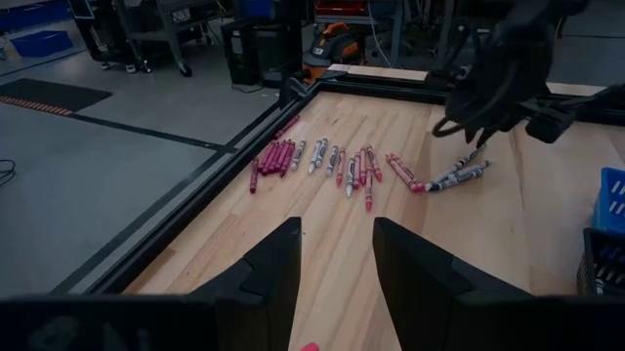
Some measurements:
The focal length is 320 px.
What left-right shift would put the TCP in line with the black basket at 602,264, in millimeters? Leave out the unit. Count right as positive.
263
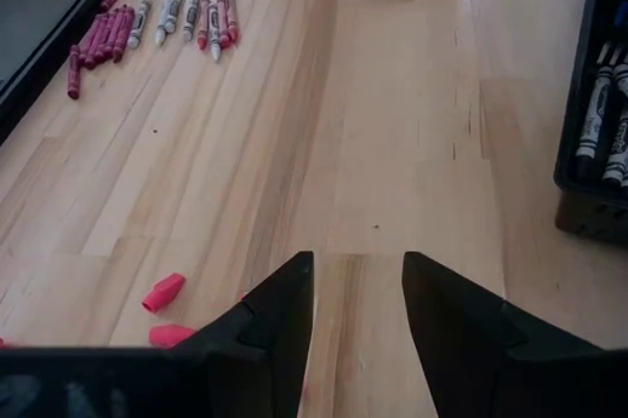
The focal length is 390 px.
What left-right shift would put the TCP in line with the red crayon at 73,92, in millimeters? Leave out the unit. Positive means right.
-239
